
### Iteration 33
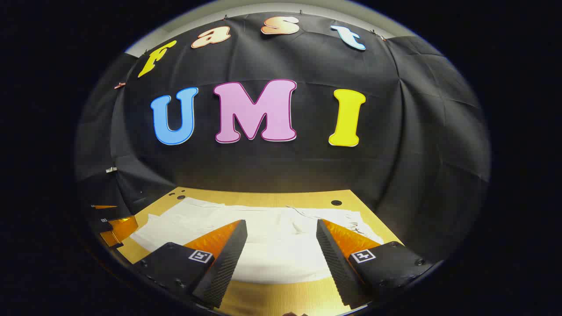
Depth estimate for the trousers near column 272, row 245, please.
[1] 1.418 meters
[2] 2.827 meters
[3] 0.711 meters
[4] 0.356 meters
4
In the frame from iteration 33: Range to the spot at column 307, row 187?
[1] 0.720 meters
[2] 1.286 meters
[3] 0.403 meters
1
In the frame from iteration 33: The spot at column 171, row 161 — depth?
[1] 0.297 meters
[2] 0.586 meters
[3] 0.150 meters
2

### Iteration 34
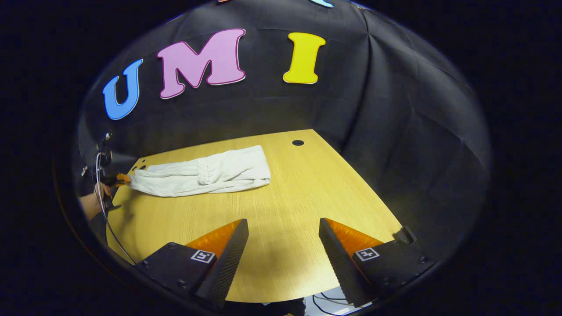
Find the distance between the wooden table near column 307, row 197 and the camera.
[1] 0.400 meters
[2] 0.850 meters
1
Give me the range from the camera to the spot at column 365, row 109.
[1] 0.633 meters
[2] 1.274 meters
1
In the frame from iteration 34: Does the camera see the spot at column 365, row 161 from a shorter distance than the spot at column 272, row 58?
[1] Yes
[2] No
2
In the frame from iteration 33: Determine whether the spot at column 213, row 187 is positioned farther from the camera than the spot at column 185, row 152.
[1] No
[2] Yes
2
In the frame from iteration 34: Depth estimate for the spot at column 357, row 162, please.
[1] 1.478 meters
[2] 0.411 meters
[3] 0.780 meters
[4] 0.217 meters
3
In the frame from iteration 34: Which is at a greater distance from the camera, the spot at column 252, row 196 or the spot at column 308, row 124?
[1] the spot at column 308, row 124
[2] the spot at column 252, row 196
1
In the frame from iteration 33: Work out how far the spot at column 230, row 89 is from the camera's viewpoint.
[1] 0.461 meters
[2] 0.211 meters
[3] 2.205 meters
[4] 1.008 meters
1
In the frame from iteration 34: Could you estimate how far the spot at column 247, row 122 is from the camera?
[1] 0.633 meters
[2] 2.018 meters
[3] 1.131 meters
1
